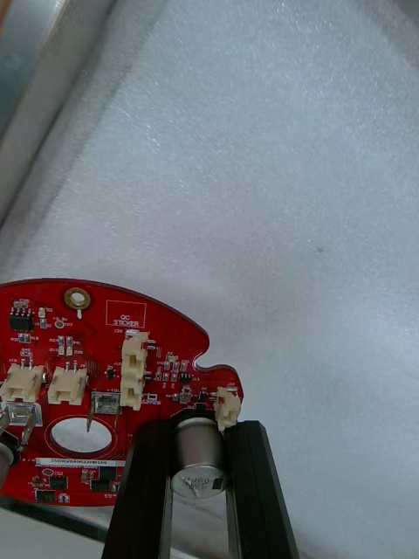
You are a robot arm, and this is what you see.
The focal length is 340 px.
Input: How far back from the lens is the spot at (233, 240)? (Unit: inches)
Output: 5.3 inches
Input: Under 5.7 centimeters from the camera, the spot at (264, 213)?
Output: No
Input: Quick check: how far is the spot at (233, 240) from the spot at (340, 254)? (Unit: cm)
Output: 4.6 centimeters
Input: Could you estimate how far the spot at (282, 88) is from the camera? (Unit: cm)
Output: 11.6 centimeters
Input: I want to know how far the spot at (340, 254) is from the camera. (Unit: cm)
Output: 14.1 centimeters
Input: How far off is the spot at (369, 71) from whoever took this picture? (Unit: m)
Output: 0.116 meters
